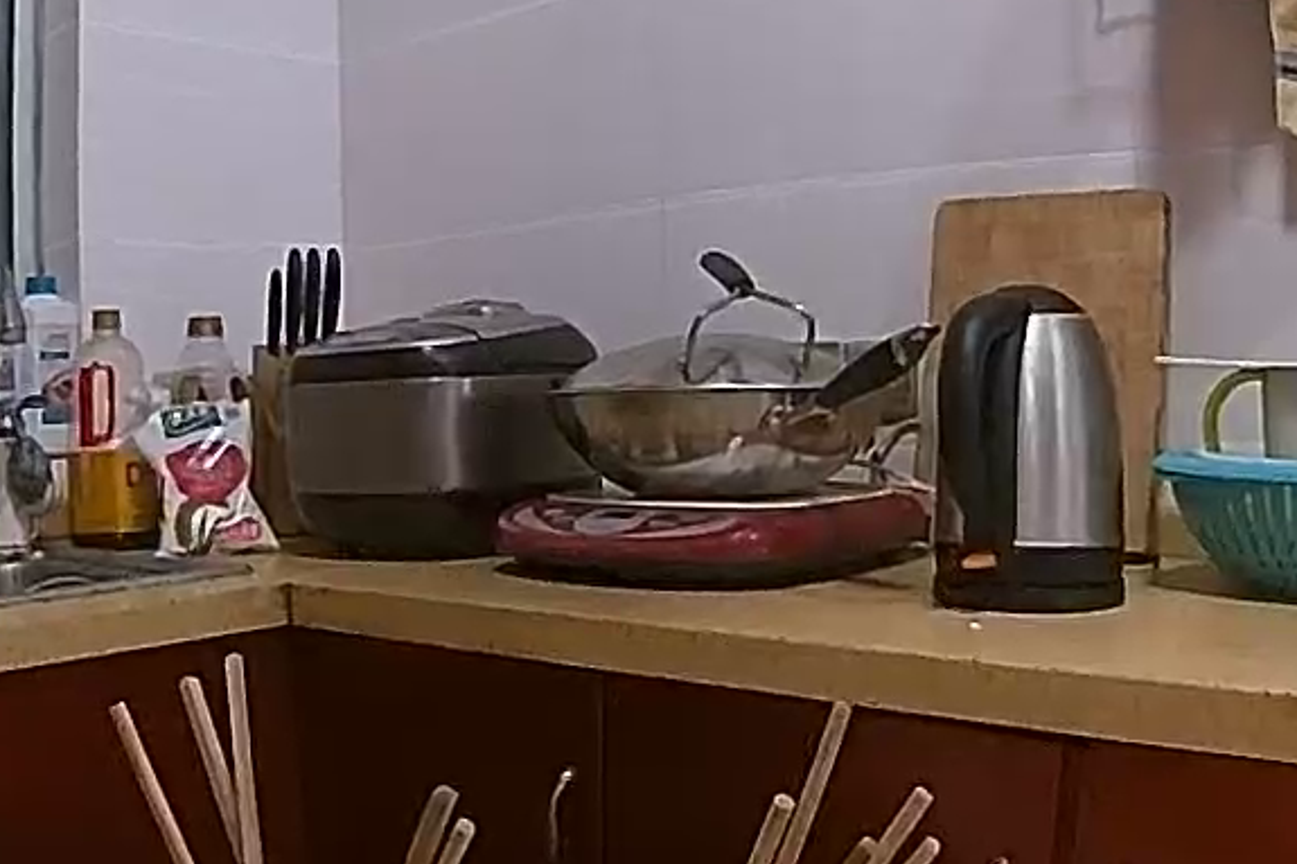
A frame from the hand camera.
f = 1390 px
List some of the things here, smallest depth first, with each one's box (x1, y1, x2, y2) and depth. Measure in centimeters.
stainless steel kettle: [925, 284, 1126, 611], 90.9 cm
wooden cutting board: [929, 189, 1171, 550], 119.9 cm

